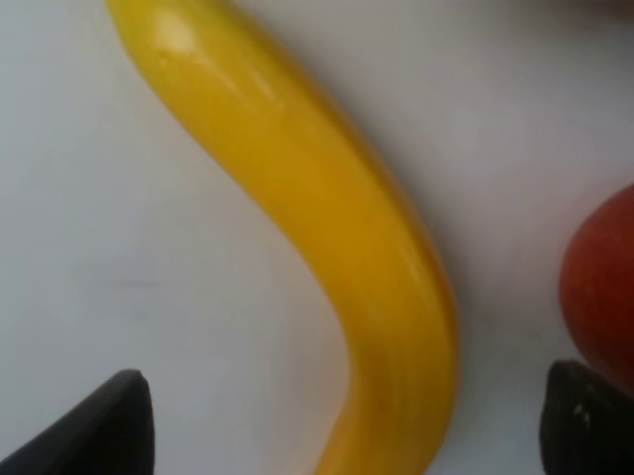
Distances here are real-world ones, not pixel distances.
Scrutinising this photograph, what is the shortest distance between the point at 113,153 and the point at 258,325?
7.1cm

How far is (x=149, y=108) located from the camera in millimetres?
174

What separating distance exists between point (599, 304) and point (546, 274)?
0.111ft

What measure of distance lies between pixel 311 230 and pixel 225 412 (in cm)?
8.0

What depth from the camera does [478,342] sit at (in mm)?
220

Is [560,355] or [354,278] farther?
[560,355]

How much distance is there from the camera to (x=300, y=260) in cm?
19.7

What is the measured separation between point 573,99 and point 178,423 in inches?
6.72

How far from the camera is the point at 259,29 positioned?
0.551 ft

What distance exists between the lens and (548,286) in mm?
218

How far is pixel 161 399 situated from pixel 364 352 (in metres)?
0.071

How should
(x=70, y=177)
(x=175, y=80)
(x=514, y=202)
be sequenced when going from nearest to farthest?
(x=175, y=80) → (x=70, y=177) → (x=514, y=202)

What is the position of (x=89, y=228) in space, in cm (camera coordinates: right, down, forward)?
(-6.9, -0.4, 18.0)

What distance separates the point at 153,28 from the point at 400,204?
0.260ft

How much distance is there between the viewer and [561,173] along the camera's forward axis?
0.207m

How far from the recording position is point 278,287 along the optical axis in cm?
19.8

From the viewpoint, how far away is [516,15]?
19.0 cm

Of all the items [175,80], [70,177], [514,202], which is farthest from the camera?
[514,202]

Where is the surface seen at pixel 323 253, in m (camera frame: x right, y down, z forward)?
(0.000, 0.004, 0.169)

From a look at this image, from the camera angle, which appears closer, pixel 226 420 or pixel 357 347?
pixel 357 347

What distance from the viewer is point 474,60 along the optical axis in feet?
0.625

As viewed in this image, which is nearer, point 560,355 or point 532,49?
point 532,49

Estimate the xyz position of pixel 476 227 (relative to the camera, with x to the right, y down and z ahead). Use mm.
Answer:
(53, -5, 206)
